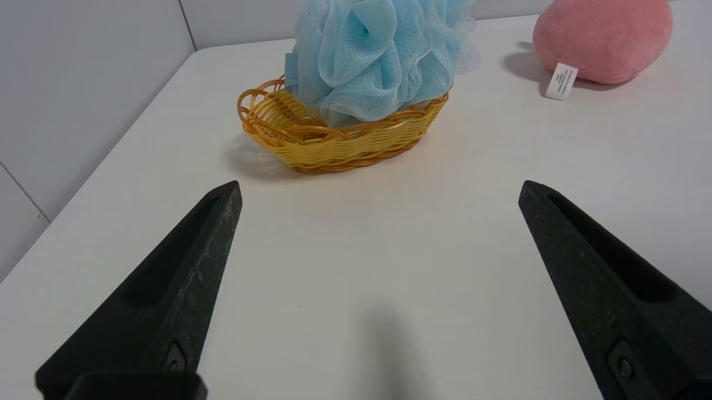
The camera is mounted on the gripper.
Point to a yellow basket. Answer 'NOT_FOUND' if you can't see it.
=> column 332, row 135
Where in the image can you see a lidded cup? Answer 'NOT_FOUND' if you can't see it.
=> NOT_FOUND
